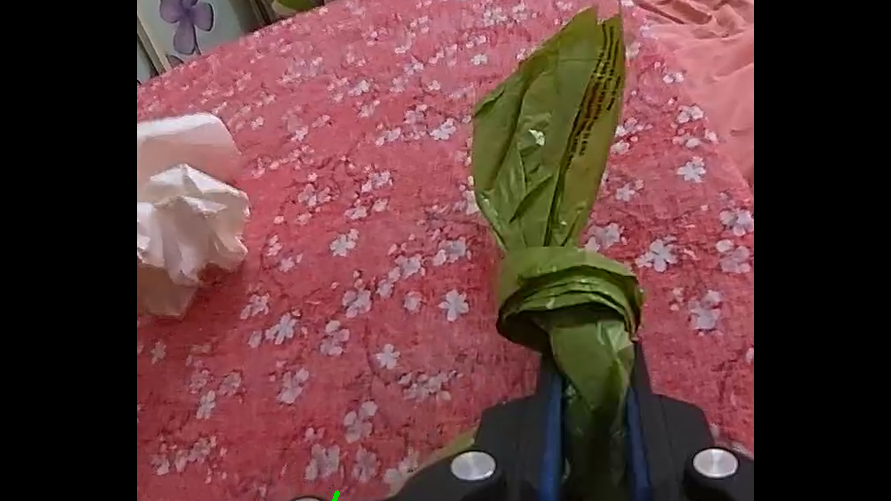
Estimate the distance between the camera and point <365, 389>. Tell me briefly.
Maybe 0.164 metres.
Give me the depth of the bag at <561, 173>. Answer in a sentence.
I'd estimate 0.130 metres.
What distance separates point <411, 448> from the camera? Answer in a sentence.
The depth is 0.146 metres.
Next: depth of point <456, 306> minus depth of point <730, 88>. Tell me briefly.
About -0.376 metres.
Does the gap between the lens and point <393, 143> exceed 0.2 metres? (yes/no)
yes
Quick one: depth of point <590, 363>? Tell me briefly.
Depth: 0.102 metres.
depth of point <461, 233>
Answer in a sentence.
Point <461, 233> sits about 0.192 metres away.
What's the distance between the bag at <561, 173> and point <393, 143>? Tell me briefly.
Roughly 0.124 metres.
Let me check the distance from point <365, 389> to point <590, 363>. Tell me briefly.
approx 0.084 metres
